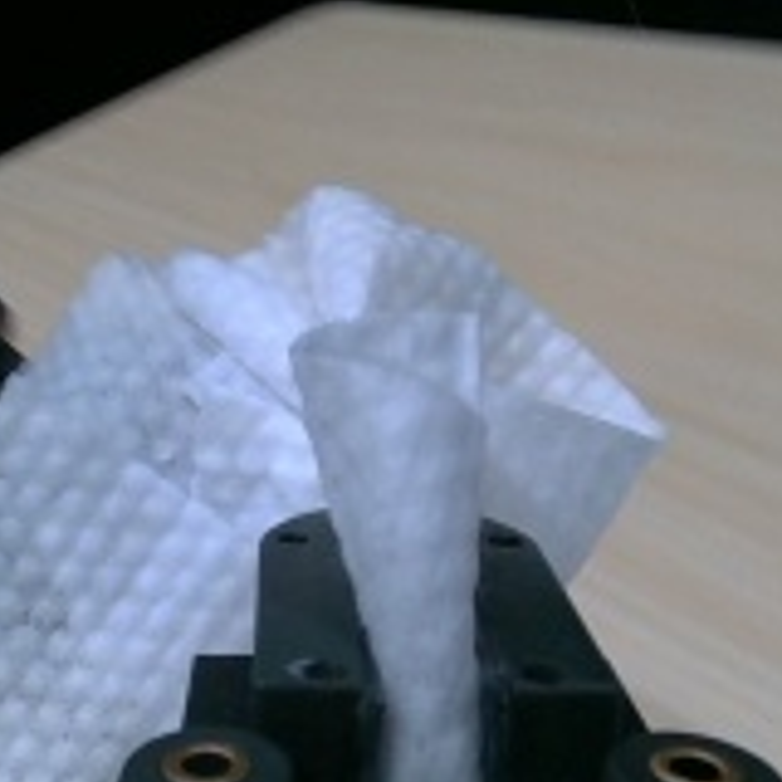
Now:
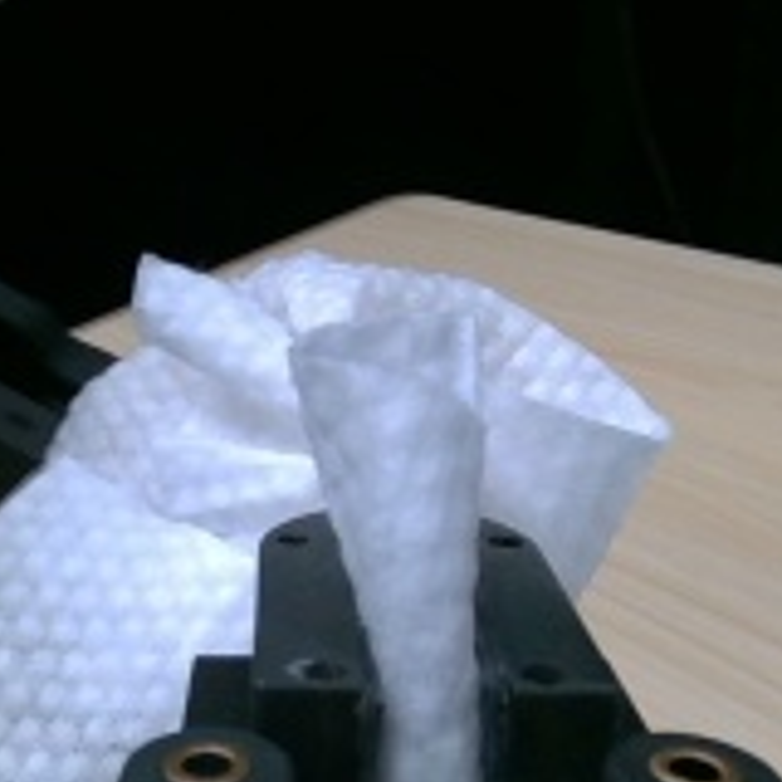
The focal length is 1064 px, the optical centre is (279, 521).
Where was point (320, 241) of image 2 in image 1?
[240, 65]
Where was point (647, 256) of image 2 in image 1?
[582, 50]
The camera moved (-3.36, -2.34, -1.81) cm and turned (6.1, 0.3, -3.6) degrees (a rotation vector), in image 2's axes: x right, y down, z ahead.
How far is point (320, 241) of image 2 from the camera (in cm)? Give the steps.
Same point in image 1: (240, 65)
Lens distortion: small
Corrected for the turn = (240, 65) rotated by (-6.1, -0.3, 3.6) degrees = (260, 192)
Parallax in x = 260 − 320 = -60 px
Pixels from centre = 260 − 279 = -19 px
Depth = (focal length × move right − pixels from centre × move ahead) ÷ parallax = (1064 × (-3.36) − (-19) × (-1.81)) ÷ (-60) = (-3575.04 − 34.39) ÷ (-60) = -3609.43 ÷ (-60) = 60.2 cm
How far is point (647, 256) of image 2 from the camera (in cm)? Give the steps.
Same point in image 1: (582, 50)
Lens distortion: small
Corrected for the turn = (582, 50) rotated by (-6.1, -0.3, 3.6) degrees = (589, 199)
Parallax in x = 589 − 647 = -58 px
Pixels from centre = 589 − 279 = 310 px
Depth = (focal length × move right − pixels from centre × move ahead) ÷ parallax = (1064 × (-3.36) − 310 × (-1.81)) ÷ (-58) = (-3575.04 − (-561.1)) ÷ (-58) = -3013.94 ÷ (-58) = 52.0 cm
